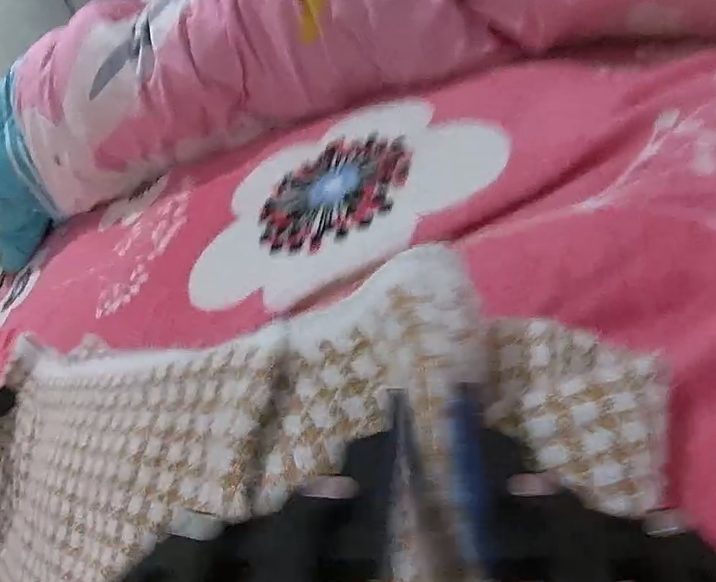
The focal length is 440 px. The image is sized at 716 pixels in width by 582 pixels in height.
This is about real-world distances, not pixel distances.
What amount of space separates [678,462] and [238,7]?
490 mm

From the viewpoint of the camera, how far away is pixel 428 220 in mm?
257

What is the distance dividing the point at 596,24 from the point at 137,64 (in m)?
0.461

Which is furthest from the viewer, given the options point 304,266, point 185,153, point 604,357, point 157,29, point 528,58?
point 185,153

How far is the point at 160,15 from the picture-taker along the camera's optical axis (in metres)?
0.412

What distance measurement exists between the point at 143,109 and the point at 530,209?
0.427 meters

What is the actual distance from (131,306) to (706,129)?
0.470m

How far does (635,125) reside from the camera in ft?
0.729

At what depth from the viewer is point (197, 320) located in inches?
12.07

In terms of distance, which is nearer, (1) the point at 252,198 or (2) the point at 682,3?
(2) the point at 682,3

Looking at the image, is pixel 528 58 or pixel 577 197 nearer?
pixel 577 197

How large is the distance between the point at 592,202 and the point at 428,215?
96 mm

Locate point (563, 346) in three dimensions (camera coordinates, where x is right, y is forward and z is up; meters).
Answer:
(0.073, 0.147, -0.020)

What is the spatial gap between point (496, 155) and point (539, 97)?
0.253ft

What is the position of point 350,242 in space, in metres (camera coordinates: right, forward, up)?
(-0.005, 0.280, 0.030)

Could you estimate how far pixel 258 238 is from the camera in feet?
1.110

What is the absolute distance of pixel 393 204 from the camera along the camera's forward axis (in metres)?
0.286

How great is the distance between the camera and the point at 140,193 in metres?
0.601

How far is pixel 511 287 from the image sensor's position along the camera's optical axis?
0.642ft

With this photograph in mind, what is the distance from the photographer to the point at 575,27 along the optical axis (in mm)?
280

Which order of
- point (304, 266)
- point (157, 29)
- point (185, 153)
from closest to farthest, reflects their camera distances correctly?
point (304, 266), point (157, 29), point (185, 153)

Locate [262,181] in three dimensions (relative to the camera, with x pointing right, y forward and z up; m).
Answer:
(-0.093, 0.410, 0.103)

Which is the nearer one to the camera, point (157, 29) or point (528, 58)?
point (528, 58)
